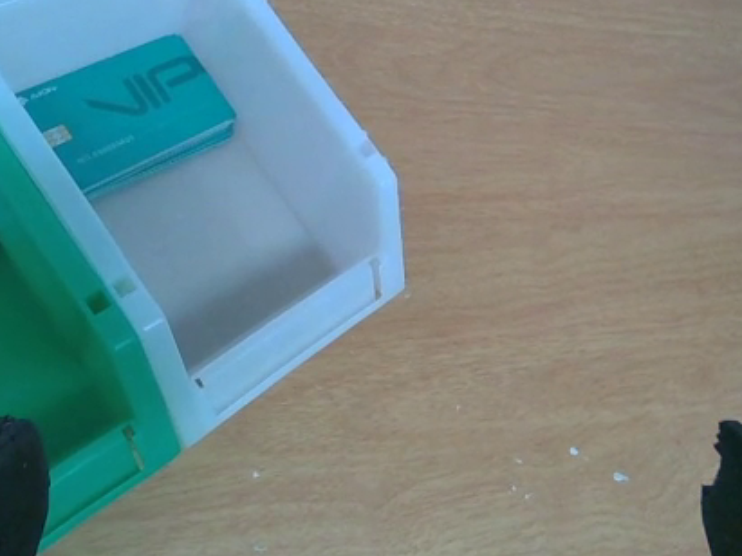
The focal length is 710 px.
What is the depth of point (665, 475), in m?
0.378
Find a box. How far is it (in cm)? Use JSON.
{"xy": [253, 251], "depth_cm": 34.0}
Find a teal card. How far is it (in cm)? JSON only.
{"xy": [120, 118], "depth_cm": 32.1}
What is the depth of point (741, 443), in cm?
8.5
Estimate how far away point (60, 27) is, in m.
0.288
